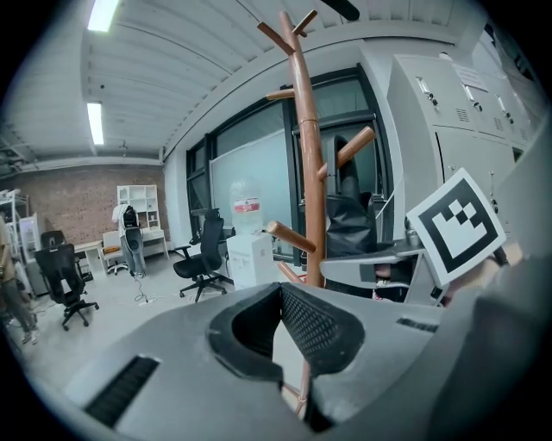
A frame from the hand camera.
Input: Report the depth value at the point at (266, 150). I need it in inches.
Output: 62.9
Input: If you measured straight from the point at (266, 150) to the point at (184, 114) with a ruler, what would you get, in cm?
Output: 186.5
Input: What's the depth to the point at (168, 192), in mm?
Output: 2781
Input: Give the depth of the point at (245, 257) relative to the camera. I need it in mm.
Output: 1012
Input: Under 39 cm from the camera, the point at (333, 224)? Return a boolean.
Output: true
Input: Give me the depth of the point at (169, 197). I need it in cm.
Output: 277.2
